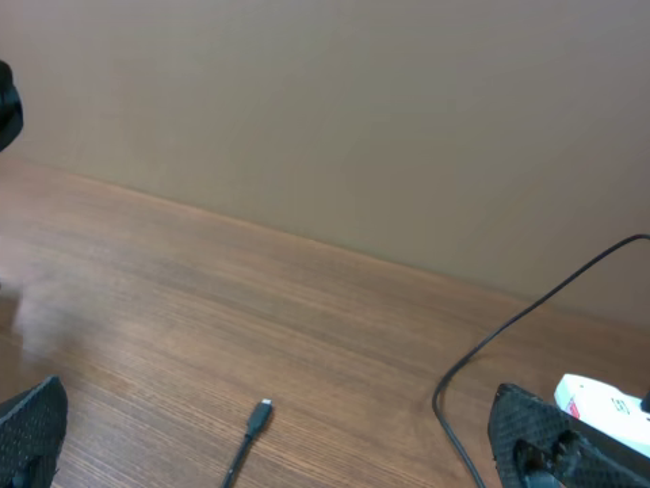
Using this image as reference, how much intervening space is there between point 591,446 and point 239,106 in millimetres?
622

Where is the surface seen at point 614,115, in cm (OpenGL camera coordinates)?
(31.6, 14.1, -51.5)

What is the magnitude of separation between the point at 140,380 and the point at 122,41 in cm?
53.7

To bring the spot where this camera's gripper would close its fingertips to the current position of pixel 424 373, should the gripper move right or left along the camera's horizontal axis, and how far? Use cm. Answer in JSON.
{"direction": "right", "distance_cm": 10.1}

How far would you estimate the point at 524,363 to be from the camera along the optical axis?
46.6cm

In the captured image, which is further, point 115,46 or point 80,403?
point 115,46

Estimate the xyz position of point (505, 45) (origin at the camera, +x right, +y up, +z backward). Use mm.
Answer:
(202, 224, -516)

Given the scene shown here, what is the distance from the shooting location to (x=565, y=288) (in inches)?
23.41

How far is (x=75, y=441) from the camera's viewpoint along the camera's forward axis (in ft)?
0.914

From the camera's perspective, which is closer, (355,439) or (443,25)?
(355,439)

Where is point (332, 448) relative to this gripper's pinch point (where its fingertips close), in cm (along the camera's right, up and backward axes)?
(1.5, -11.4, -22.7)

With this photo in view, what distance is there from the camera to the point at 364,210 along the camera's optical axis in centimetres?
63.0

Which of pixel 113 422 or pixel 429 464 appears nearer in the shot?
pixel 113 422

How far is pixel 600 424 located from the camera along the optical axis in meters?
0.326

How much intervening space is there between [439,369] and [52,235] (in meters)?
0.486

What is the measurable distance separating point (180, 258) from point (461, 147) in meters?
0.377

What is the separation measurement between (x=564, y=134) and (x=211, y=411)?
485mm

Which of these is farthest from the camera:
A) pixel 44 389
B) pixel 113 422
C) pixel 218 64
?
pixel 218 64

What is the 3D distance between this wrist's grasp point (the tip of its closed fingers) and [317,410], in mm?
275

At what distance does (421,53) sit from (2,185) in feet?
2.157

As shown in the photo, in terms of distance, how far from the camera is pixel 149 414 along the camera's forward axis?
31.2cm

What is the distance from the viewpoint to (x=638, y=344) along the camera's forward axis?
1.791 feet

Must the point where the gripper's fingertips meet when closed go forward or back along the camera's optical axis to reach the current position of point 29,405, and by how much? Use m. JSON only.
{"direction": "back", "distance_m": 0.019}

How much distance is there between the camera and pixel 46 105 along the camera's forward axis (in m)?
0.717

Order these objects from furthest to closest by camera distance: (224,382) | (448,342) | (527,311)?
(527,311)
(448,342)
(224,382)

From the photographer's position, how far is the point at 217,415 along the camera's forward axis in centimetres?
32.6

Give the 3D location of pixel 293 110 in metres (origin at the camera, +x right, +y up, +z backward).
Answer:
(-0.045, 0.184, -0.605)
